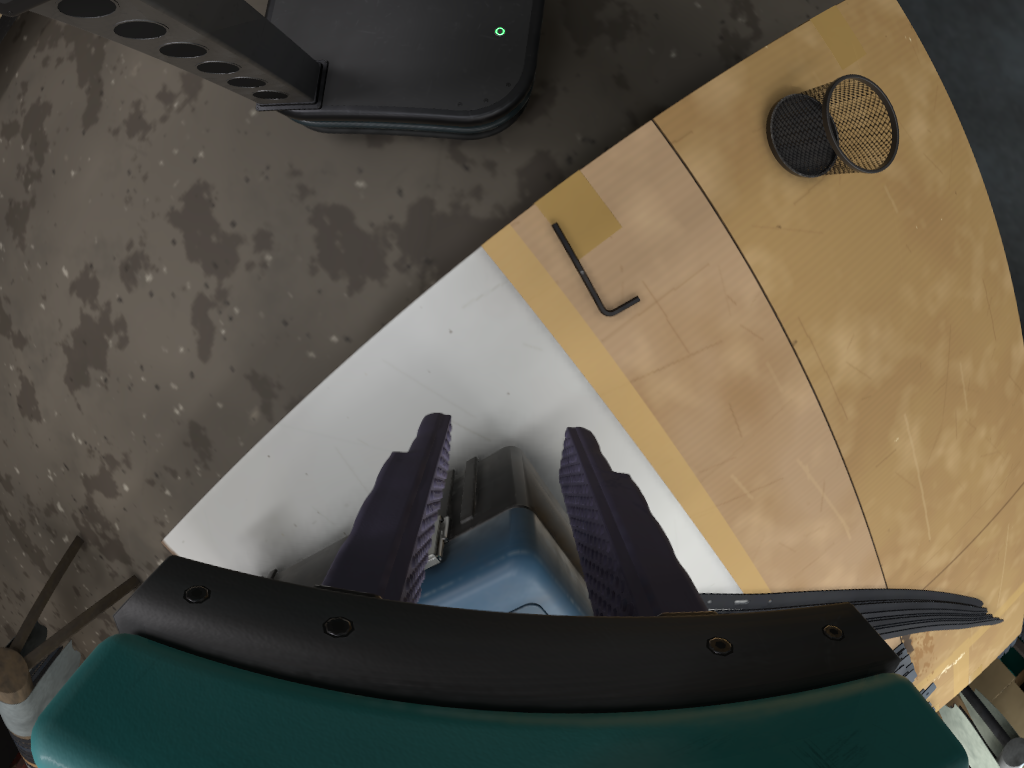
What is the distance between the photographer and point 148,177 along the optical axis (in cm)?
104.9

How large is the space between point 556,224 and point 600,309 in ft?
0.268

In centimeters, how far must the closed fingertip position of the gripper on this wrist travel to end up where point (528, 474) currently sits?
22.1

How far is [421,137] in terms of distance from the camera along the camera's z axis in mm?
1075

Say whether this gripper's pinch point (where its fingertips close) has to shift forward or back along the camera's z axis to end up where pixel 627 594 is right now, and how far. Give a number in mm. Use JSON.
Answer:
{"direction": "back", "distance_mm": 106}

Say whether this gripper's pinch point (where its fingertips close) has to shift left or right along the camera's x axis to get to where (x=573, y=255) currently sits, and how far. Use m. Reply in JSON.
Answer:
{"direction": "right", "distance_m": 0.054}

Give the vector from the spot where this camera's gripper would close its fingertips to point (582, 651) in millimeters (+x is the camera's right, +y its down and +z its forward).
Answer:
(13, 13, -141)

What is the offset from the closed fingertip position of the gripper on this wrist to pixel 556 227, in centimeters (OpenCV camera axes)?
(3.9, -15.5, 19.4)

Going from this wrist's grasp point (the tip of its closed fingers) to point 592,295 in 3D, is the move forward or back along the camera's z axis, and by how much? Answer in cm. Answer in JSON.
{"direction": "forward", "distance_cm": 21.3}

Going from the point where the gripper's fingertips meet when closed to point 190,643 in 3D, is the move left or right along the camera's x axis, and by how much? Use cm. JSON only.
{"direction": "left", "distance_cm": 4.2}

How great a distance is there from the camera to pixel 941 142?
376 millimetres

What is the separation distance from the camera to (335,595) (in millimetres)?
71

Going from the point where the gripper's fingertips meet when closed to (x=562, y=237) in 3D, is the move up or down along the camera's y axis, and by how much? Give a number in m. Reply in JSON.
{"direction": "up", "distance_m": 0.148}

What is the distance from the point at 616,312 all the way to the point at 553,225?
92 mm

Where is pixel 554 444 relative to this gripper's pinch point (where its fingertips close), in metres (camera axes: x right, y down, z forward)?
(0.042, 0.031, 0.263)

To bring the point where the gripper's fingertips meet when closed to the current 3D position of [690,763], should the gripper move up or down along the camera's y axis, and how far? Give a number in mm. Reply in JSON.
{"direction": "down", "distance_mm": 19}

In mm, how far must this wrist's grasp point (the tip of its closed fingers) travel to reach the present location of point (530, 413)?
253

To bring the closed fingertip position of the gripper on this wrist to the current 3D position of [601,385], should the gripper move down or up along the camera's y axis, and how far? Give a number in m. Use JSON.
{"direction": "up", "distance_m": 0.025}

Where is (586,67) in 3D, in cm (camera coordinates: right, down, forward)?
(17.9, -75.9, 103.3)
